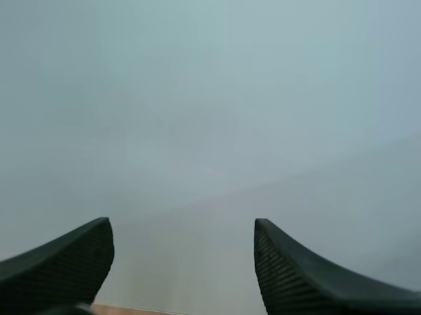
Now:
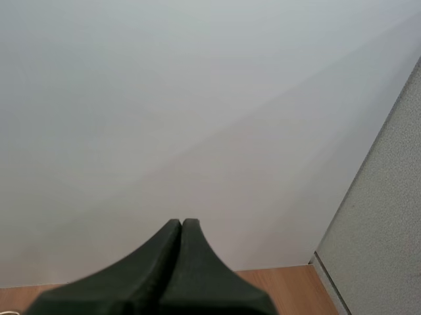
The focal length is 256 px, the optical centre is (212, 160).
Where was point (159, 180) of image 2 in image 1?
[209, 216]
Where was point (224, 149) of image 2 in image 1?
[310, 194]
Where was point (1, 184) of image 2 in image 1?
[5, 183]
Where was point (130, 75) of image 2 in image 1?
[212, 68]
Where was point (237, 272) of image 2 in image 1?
out of view
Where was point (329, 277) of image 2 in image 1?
out of view
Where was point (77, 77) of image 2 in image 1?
[133, 58]
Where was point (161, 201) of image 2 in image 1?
[204, 240]
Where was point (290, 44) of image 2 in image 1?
out of view
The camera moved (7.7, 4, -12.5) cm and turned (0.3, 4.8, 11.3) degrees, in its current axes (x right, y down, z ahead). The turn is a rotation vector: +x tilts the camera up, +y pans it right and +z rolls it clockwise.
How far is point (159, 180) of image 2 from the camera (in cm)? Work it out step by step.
Match in image 1: (209, 216)
Lens distortion: small
With the camera's turn undone = (209, 216) rotated by (-0.3, -4.8, -11.3) degrees = (199, 219)
Disparity in x = 199 - 159 = 40 px
Pixels from centre = 199 - 212 = -13 px
Depth = (focal length × move right - pixels from centre × move ahead) / disparity = (256 × 7.7 - (-13) × (-12.5)) / 40 = (1971.2 - 162.5) / 40 = 1808.7 / 40 = 45.2 cm
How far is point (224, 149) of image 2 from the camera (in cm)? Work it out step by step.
Match in image 1: (310, 194)
Lens distortion: small
With the camera's turn undone = (310, 194) rotated by (-0.3, -4.8, -11.3) degrees = (291, 177)
Disparity in x = 291 - 224 = 67 px
Pixels from centre = 291 - 212 = 79 px
Depth = (focal length × move right - pixels from centre × move ahead) / disparity = (256 × 7.7 - 79 × (-12.5)) / 67 = (1971.2 - (-987.5)) / 67 = 2958.7 / 67 = 44.2 cm
